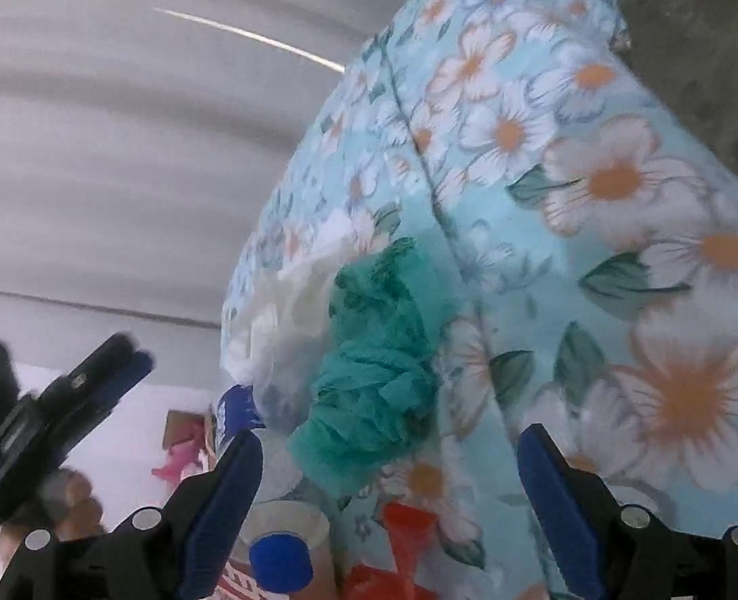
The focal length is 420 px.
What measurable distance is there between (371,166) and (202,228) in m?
1.10

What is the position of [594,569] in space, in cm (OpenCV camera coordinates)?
(4.2, 5.0, 5.8)

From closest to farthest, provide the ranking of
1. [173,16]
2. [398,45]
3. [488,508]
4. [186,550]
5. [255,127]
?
[186,550] < [488,508] < [398,45] < [173,16] < [255,127]

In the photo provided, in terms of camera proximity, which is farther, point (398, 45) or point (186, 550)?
point (398, 45)

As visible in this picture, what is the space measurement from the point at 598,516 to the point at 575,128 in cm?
15.9

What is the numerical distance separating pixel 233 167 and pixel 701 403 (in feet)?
3.96

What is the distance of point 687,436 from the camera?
99 mm

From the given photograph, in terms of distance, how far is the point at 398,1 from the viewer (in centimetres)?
84.3

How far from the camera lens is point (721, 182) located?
0.11 m

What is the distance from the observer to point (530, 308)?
0.549 ft

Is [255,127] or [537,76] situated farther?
[255,127]

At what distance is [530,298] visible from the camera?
0.552 feet

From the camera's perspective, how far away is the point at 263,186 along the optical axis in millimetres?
1193

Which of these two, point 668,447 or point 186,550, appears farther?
point 668,447

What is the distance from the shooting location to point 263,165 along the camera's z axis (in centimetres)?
114.2

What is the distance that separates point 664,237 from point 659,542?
0.11 meters

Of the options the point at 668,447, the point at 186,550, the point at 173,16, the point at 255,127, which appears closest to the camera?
the point at 186,550

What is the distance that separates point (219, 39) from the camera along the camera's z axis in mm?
818

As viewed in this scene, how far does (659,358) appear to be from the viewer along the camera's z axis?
115 mm

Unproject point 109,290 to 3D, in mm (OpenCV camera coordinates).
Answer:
(-911, -48, 1265)

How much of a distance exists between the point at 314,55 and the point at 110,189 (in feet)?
2.27

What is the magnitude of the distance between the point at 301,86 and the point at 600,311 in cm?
102.7

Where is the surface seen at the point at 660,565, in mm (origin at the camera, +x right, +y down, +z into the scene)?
(53, 47, 50)
